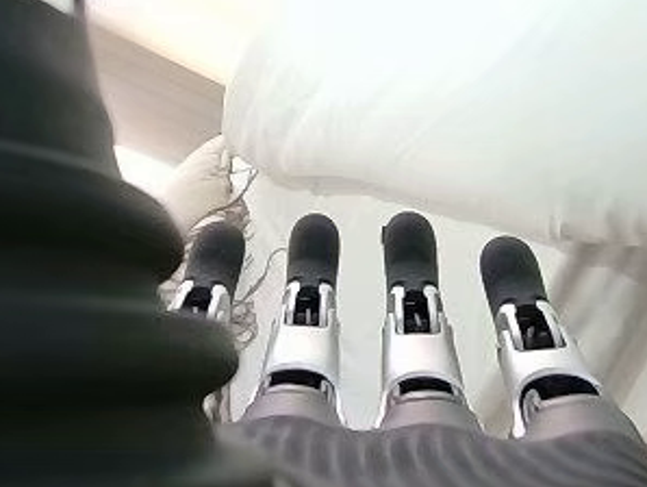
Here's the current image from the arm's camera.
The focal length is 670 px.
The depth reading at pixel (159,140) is 269.2 cm.
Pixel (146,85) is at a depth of 271.6 cm.
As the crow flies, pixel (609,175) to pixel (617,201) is 2.0 cm.
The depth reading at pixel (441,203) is 68.0 cm.
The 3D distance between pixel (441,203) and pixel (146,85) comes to 229.1 cm.
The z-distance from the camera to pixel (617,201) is 50.1 cm.
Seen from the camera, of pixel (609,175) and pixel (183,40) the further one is pixel (183,40).
